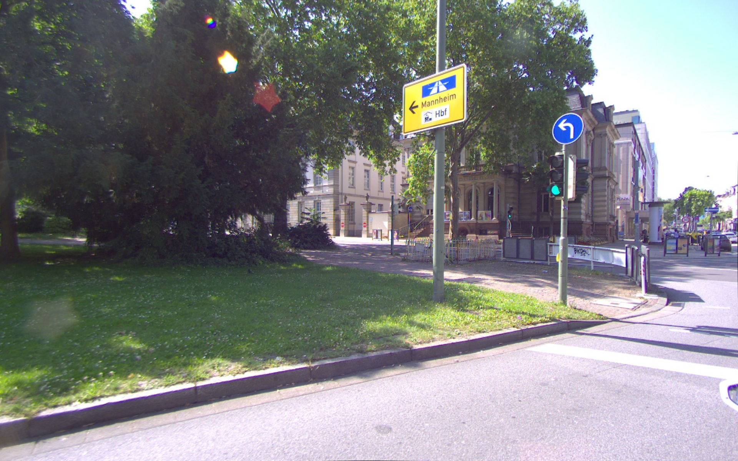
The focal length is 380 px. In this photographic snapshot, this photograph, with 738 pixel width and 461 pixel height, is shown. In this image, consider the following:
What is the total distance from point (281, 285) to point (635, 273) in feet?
29.6

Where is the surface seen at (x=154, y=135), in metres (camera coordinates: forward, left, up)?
(10.92, 6.28, 2.73)

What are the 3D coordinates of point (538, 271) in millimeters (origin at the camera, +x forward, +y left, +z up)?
(12293, -5410, -1175)

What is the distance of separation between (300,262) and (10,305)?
779cm

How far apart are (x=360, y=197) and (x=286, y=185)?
41.8m

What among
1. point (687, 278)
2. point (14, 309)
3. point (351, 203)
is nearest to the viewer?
point (14, 309)

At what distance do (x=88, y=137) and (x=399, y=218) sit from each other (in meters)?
37.4

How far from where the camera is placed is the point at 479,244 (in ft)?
54.3

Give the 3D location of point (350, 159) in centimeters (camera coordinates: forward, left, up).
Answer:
(5241, 297, 979)

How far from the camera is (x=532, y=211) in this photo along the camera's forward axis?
3758cm

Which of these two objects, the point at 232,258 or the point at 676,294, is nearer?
the point at 676,294

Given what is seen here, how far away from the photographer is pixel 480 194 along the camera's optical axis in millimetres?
38862

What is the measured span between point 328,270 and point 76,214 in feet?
37.0

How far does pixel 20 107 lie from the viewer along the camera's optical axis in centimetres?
888

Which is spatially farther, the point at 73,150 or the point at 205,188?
the point at 205,188

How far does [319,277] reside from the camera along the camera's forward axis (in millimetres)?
9670

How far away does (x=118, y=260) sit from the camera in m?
10.6

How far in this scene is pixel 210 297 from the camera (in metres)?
6.75

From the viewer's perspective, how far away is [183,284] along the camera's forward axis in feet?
25.5

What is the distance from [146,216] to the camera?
11.4m

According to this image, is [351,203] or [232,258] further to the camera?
[351,203]

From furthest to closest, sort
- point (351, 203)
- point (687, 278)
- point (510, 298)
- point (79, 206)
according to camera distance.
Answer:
point (351, 203), point (79, 206), point (687, 278), point (510, 298)

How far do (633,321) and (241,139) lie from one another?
12.3 m
